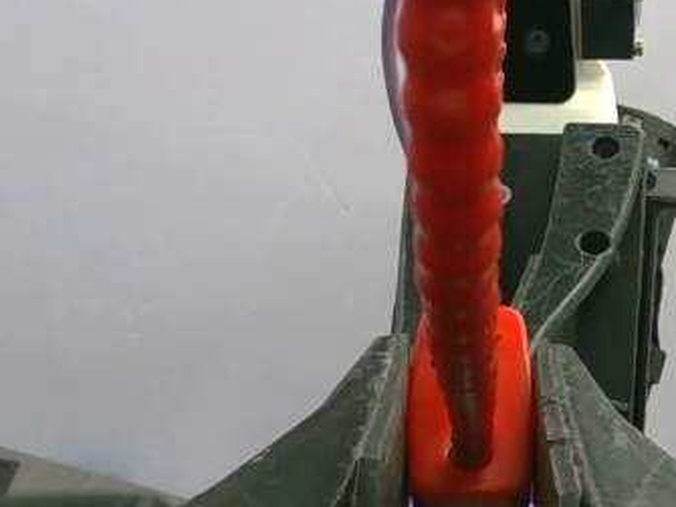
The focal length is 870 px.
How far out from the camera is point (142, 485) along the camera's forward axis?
919mm

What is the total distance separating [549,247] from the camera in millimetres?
214

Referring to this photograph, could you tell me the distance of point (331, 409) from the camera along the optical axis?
0.11 meters

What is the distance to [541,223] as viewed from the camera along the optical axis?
0.792 ft

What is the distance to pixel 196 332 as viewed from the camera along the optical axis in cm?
89.1

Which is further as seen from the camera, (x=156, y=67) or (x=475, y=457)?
(x=156, y=67)

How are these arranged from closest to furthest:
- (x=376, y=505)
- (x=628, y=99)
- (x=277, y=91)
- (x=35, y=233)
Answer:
1. (x=376, y=505)
2. (x=628, y=99)
3. (x=277, y=91)
4. (x=35, y=233)

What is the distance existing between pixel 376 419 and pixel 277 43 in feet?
2.52

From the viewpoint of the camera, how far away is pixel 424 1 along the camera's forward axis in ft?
0.20

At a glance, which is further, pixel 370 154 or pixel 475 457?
pixel 370 154

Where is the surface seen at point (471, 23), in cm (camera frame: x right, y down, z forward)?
(1.0, -1.6, 6.1)

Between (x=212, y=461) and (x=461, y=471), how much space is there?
2.696 ft

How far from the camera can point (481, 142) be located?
6.9 centimetres

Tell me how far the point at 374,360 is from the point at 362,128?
71.8cm

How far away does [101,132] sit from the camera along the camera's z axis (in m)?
0.88

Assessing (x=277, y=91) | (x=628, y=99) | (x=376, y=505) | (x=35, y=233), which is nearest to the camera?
(x=376, y=505)

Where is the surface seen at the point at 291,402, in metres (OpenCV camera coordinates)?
(-0.042, 0.148, 0.885)

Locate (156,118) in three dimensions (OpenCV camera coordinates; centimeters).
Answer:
(-16.8, -12.9, 87.0)

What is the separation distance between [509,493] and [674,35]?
76.4 centimetres

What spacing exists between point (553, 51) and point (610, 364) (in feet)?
0.32

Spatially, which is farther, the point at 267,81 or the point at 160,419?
the point at 160,419

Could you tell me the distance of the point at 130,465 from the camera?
919mm

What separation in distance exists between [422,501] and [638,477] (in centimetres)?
3.9
